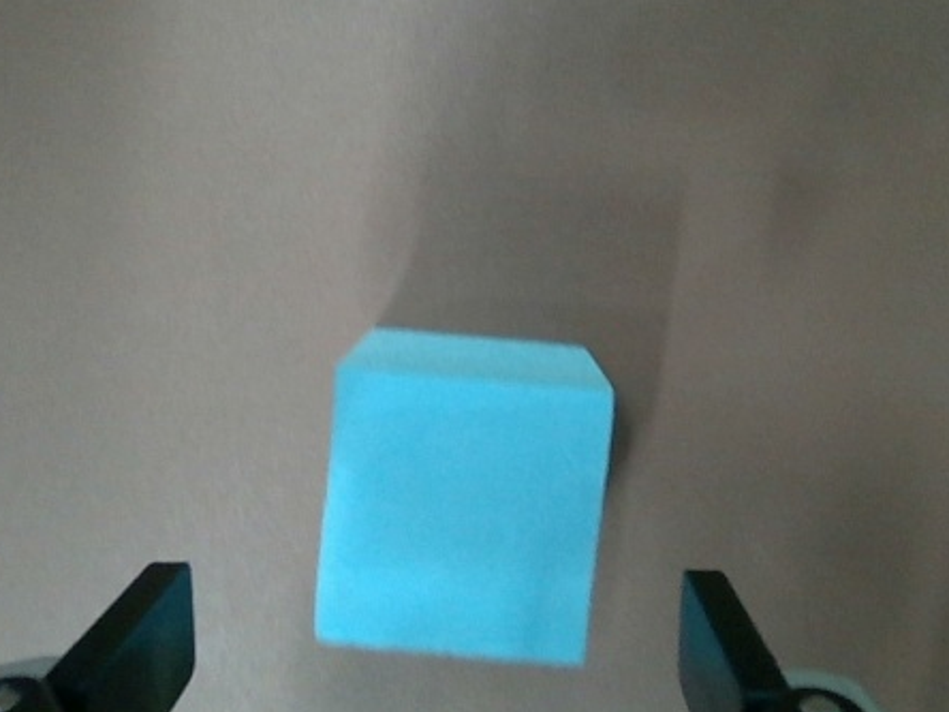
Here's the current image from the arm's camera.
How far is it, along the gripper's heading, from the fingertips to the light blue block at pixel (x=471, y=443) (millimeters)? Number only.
11
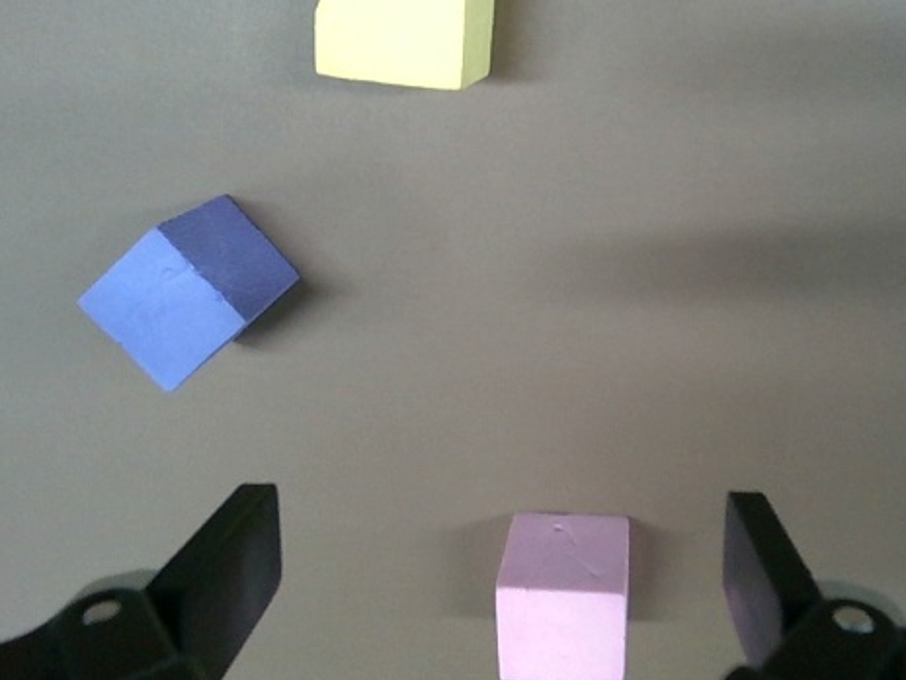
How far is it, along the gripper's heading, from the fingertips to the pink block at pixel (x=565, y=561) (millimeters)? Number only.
213
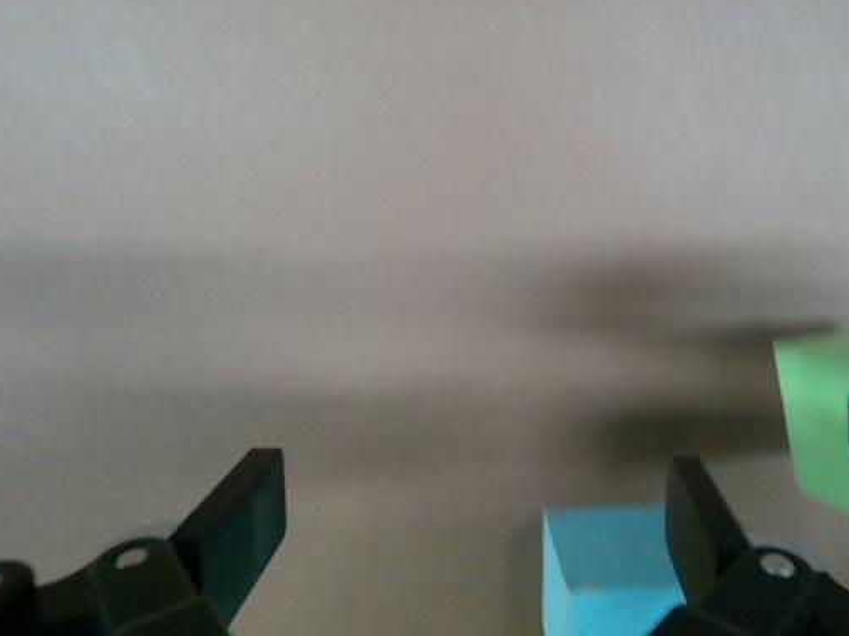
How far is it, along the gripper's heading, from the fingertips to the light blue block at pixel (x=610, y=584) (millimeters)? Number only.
79
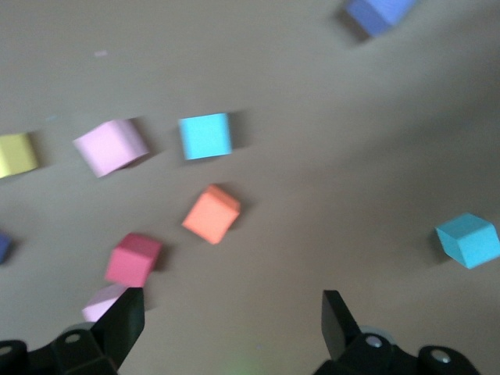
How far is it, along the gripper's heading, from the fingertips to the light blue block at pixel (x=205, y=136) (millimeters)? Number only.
282
